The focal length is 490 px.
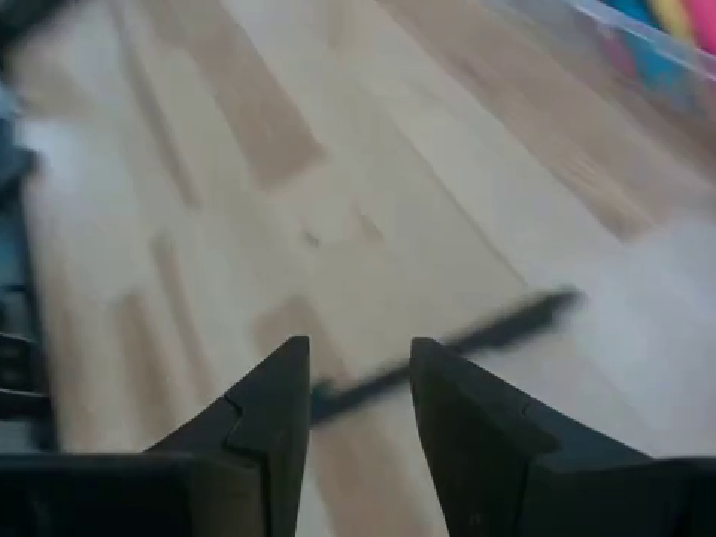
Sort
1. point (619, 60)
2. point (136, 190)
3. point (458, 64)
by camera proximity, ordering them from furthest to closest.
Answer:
point (136, 190)
point (458, 64)
point (619, 60)

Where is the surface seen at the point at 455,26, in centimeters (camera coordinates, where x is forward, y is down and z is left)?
(30.9, -15.1, -6.0)

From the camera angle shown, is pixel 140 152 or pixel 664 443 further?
pixel 140 152

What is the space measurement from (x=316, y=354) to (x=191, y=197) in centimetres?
15.2

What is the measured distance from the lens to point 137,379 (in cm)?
28.3

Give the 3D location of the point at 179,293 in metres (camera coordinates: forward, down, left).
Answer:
(0.299, 0.016, 0.113)

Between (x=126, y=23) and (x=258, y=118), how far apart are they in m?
0.23

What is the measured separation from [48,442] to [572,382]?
0.981 feet

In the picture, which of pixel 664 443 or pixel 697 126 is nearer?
pixel 664 443

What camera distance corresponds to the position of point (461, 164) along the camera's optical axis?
10.60 inches

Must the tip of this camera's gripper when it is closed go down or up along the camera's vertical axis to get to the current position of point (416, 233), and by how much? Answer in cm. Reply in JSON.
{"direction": "up", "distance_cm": 3.8}

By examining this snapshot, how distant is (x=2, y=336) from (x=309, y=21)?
303 millimetres

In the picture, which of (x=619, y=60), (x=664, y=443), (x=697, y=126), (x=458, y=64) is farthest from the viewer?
(x=458, y=64)

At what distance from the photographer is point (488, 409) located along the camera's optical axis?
0.07 metres

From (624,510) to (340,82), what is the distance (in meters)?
0.32

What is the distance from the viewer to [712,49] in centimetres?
22.1

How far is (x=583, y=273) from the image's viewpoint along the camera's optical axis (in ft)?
0.74

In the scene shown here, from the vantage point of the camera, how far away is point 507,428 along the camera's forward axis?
0.221 feet

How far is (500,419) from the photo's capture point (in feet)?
0.23

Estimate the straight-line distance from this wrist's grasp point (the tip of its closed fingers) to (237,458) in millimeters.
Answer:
57

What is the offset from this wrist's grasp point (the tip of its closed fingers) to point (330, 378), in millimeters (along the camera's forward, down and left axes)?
(136, 36, 15)

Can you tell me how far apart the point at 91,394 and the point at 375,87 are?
0.867ft

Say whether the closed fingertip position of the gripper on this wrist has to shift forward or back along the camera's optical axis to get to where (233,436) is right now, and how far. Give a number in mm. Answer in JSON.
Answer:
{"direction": "back", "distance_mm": 48}

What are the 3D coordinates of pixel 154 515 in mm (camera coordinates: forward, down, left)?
(35, 19, 15)

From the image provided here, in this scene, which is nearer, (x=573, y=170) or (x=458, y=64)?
(x=573, y=170)

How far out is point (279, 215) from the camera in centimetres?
29.7

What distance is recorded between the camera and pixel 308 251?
280mm
